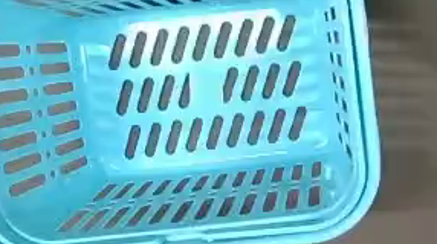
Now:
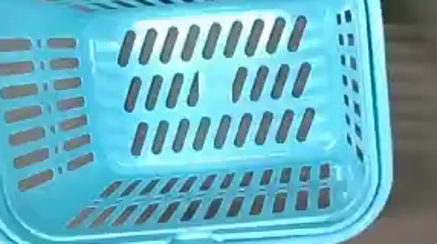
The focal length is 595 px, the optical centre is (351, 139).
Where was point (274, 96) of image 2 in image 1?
[265, 96]
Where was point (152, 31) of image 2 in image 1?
[142, 34]
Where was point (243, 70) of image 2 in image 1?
[234, 71]
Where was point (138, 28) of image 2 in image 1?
[128, 31]
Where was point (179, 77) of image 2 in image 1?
[170, 79]
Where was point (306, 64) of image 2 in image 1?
[296, 63]
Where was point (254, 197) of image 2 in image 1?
[245, 197]
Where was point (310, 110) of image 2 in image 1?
[302, 109]
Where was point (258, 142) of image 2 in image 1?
[251, 142]
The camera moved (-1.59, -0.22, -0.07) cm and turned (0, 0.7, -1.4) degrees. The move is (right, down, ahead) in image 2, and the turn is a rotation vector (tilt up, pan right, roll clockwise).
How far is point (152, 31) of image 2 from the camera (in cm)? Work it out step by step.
Match in image 1: (142, 34)
Lens distortion: small
With the camera's turn undone = (142, 34) rotated by (0, -0.7, 1.4) degrees = (136, 28)
Disparity in x = 136 − 152 = -16 px
Pixels from centre = 136 − 351 = -215 px
Depth = (focal length × move right − pixels from centre × move ahead) / disparity = (595 × (-1.59) − (-215) × (-0.07)) / (-16) = (-946.05 − 15.05) / (-16) = -961.1 / (-16) = 60.1 cm
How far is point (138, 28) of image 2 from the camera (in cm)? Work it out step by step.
Match in image 1: (128, 31)
Lens distortion: small
With the camera's turn undone = (128, 31) rotated by (0, -0.7, 1.4) degrees = (122, 25)
Disparity in x = 122 − 138 = -16 px
Pixels from centre = 122 − 351 = -229 px
Depth = (focal length × move right − pixels from centre × move ahead) / disparity = (595 × (-1.59) − (-229) × (-0.07)) / (-16) = (-946.05 − 16.03) / (-16) = -962.08 / (-16) = 60.1 cm
